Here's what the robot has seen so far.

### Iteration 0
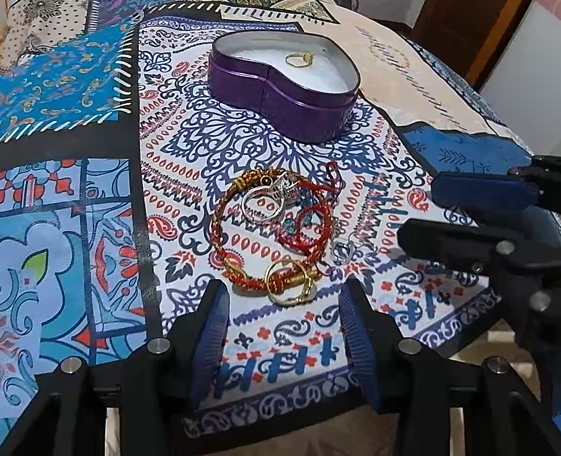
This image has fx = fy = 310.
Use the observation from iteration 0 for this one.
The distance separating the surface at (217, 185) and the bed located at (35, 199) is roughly ten centimetres.
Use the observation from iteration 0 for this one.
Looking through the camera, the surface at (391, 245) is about fourteen centimetres away.

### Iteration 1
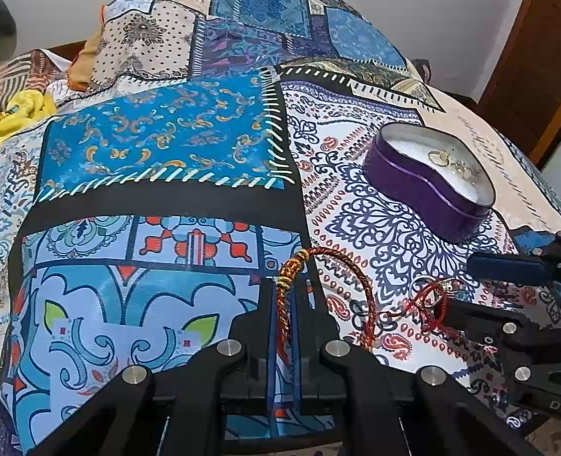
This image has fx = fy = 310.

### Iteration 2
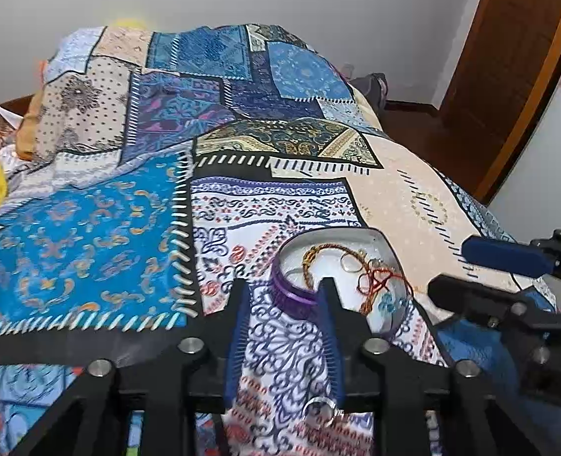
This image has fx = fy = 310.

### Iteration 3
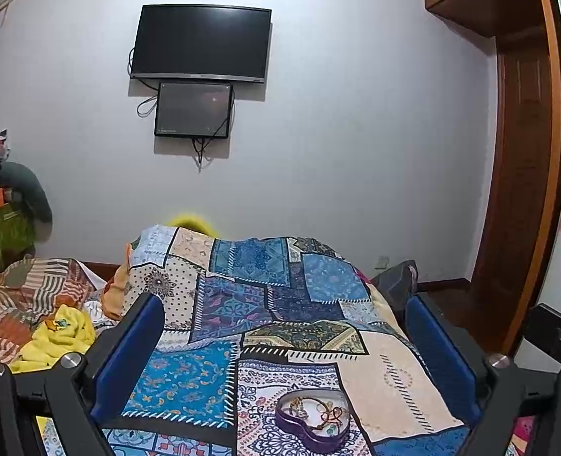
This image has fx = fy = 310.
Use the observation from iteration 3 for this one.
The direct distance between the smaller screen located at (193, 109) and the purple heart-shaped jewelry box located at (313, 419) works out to one hundred forty-eight centimetres.
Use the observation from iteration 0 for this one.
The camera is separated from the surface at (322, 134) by eighteen centimetres.
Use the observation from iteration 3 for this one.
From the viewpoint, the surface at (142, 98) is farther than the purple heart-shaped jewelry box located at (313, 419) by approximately one hundred ten centimetres.
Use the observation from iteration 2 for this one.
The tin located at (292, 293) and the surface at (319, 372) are six centimetres apart.
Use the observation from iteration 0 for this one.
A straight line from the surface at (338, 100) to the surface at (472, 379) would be fifteen centimetres long.
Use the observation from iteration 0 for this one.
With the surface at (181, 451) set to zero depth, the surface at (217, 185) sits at seven centimetres.
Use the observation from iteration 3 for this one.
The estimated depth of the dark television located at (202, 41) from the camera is one hundred thirty-six centimetres.
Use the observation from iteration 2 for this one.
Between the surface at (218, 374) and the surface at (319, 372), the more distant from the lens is the surface at (319, 372).
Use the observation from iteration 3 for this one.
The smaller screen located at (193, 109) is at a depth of one hundred forty-five centimetres.
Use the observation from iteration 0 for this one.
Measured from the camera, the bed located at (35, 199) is twelve centimetres away.
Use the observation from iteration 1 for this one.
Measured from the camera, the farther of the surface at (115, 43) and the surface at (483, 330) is the surface at (115, 43).
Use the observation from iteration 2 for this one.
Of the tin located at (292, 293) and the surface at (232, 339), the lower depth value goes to the surface at (232, 339).
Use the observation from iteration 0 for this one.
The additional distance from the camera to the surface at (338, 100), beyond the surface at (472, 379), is nine centimetres.
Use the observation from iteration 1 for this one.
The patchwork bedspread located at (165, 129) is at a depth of twenty-three centimetres.
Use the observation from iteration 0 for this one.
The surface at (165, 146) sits seventeen centimetres from the camera.
